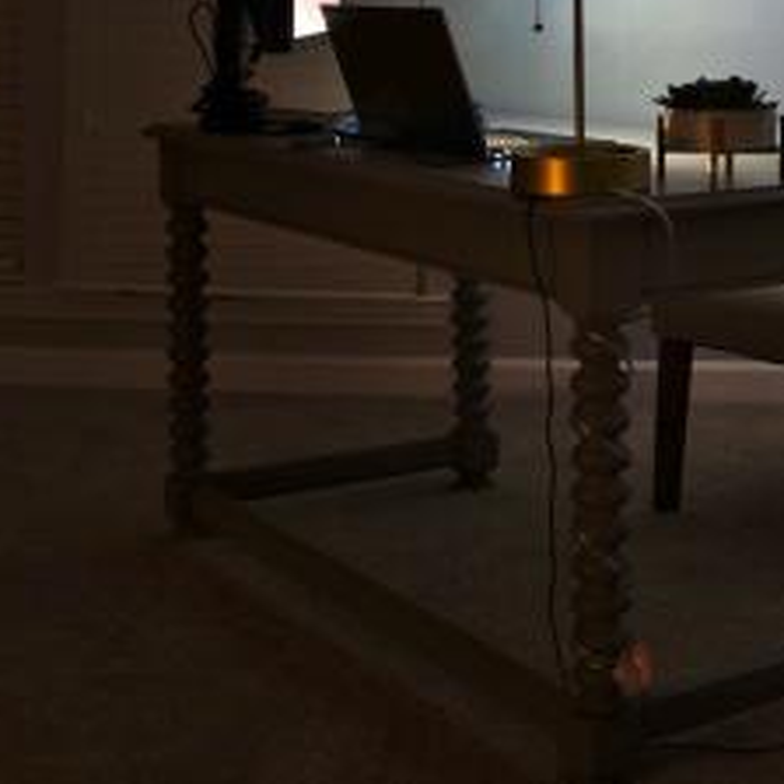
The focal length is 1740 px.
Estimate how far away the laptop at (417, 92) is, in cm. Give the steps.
Opposite edges: (325, 10), (537, 138)
Physical size ≈ 32.7 cm
Size in the image = √((537 − 325)² + (138 − 10)²) = 248 px
Distance = focal length × physical size / size in the image = 1740 × 32.7 / 248 = 229.4 cm
